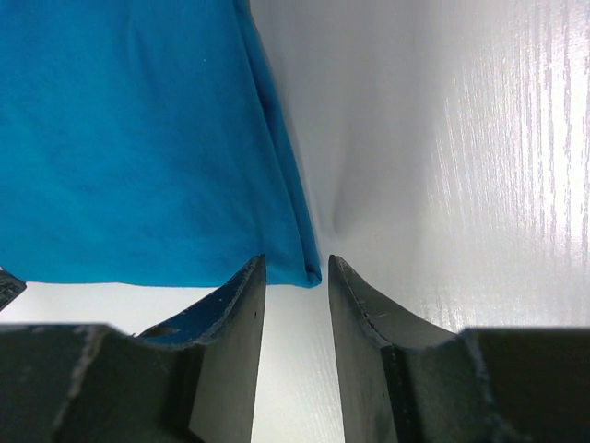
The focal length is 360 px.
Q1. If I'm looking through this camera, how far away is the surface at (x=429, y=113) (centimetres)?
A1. approx. 13.2 centimetres

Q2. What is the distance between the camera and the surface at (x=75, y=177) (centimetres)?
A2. approx. 19.8 centimetres

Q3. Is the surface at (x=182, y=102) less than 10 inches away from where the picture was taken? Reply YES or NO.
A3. YES

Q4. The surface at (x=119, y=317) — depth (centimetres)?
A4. approx. 26.4 centimetres

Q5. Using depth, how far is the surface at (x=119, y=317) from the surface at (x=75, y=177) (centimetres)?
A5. approx. 11.5 centimetres

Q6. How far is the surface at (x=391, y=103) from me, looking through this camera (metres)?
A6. approx. 0.135 metres

